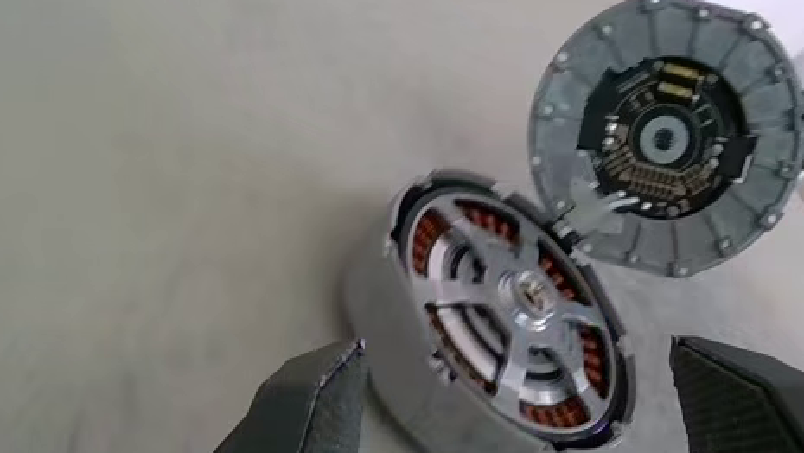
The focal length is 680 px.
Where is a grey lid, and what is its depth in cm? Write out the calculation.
Position in the image: (659, 26)
Edge pixels: (634, 266), (701, 1)
Apparent size = √((701 − 634)² + (266 − 1)²) = 273 px
Real size ≈ 8.4 cm
Depth = focal length × real size ÷ apparent size = 680 × 8.4 ÷ 273 = 20.9 cm
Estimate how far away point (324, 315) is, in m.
0.189
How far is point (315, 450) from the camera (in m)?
0.074
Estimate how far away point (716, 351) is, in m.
0.093
